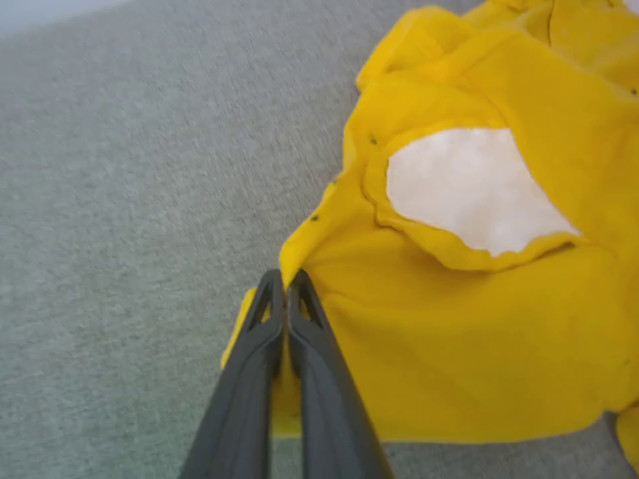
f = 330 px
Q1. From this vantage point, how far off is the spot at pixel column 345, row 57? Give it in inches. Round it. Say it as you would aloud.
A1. Seven inches

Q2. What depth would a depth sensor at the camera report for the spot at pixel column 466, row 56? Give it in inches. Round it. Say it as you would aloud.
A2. Six inches

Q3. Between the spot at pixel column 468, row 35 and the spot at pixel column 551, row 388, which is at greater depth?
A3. The spot at pixel column 468, row 35

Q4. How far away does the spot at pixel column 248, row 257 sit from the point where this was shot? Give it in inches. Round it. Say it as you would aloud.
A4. Five inches

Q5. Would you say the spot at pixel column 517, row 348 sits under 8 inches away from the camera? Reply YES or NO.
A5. YES

